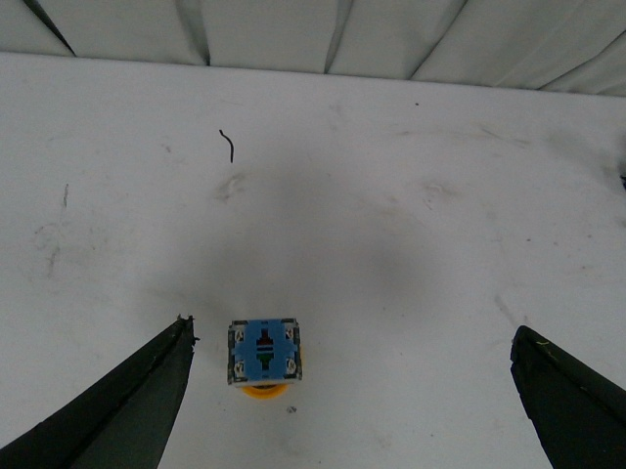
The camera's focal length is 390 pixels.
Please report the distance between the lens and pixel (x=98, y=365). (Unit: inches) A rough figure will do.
10 inches
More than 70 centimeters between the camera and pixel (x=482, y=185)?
no
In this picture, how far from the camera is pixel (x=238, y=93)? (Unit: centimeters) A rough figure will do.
35 centimeters
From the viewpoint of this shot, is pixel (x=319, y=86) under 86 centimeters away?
yes
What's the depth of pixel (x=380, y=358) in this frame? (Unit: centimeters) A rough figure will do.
27 centimeters
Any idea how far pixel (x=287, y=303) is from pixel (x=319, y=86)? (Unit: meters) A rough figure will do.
0.21 meters
